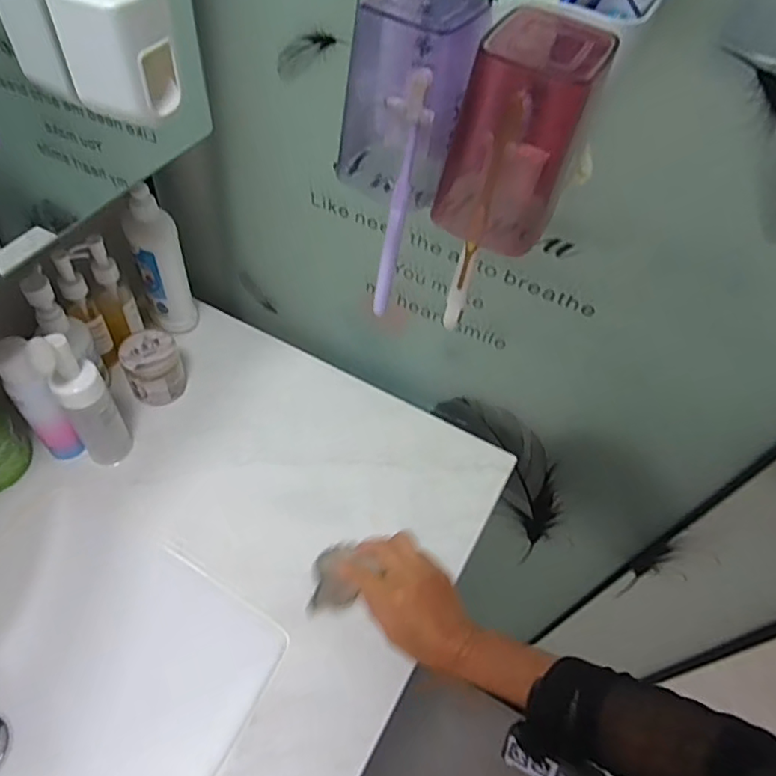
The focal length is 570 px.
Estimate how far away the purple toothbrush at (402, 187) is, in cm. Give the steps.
Edges: (399, 96), (384, 315)
Real span across the line of sight ≈ 15.4 cm
Apparent span = √((399 - 384)² + (315 - 96)²) = 220 px
Distance = focal length × real span / apparent span = 570 × 15.4 / 220 = 39.9 cm
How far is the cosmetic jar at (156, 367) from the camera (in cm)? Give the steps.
Edges: (138, 332), (170, 404)
Real span across the line of sight ≈ 9.3 cm
Apparent span = √((170 - 138)² + (404 - 332)²) = 79 px
Distance = focal length × real span / apparent span = 570 × 9.3 / 79 = 67.1 cm
